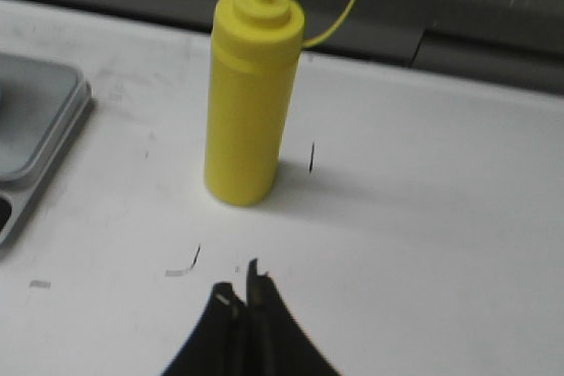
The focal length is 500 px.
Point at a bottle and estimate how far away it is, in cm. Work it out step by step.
Position in the image: (257, 35)
Endpoints: (210, 72), (292, 82)
Size in pixels = sqrt((292 - 210)**2 + (82 - 72)**2) = 83 px
True size ~ 6.0 cm
Depth = focal length * true size / size in pixels = 500 * 6.0 / 83 = 36.1 cm
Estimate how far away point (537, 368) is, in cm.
36.1
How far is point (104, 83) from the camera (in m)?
0.535
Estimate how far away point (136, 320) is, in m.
0.361
